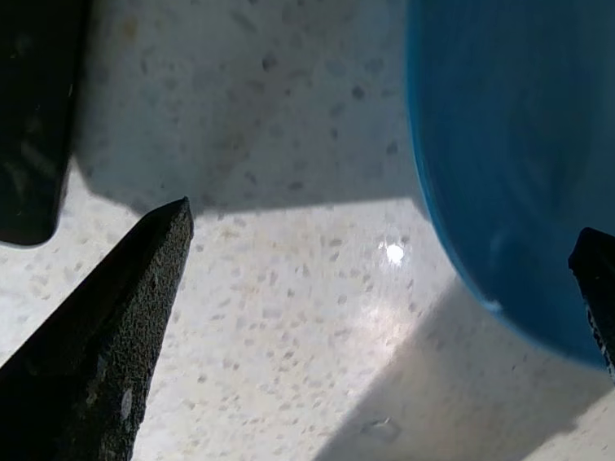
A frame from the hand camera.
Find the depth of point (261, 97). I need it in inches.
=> 4.5 inches
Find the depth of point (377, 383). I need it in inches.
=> 7.0 inches
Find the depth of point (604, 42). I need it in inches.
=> 4.4 inches
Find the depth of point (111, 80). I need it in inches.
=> 4.3 inches
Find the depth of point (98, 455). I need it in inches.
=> 3.0 inches
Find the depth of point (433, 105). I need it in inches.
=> 4.1 inches
